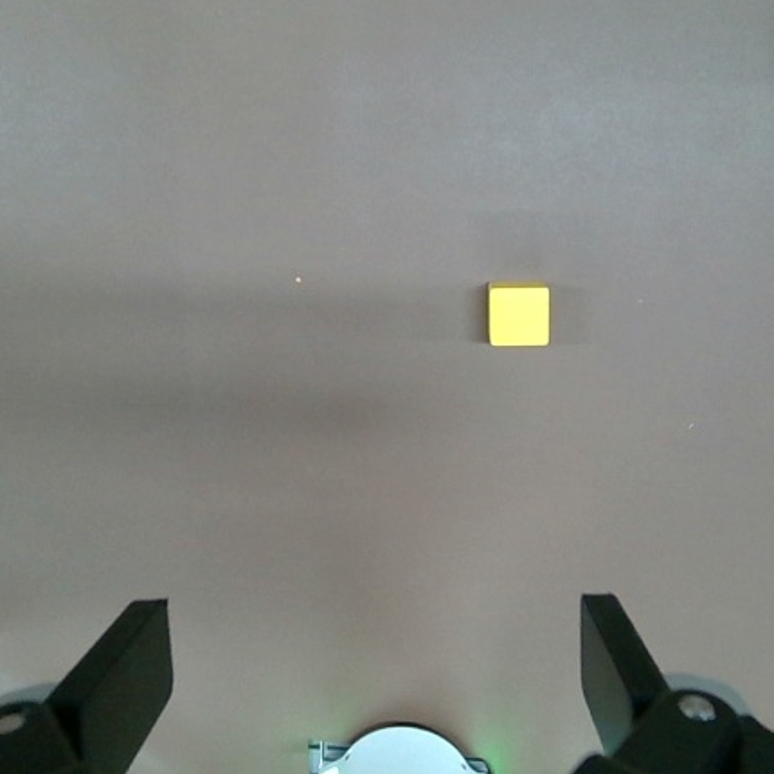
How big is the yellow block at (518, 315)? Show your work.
Physical span ≈ 5.3 cm
Endpoints: (518, 283), (518, 346)
Span in the image = 346 - 283 = 63 px
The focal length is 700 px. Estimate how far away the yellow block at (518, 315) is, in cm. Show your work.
Depth = focal length × physical span / span in the image = 700 × 5.3 / 63 = 58.9 cm
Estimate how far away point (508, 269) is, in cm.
62.5
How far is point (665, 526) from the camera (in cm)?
67.1
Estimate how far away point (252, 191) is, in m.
0.622
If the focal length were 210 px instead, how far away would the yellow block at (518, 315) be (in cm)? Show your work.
Depth = focal length × physical span / span in the image = 210 × 5.3 / 63 = 17.7 cm
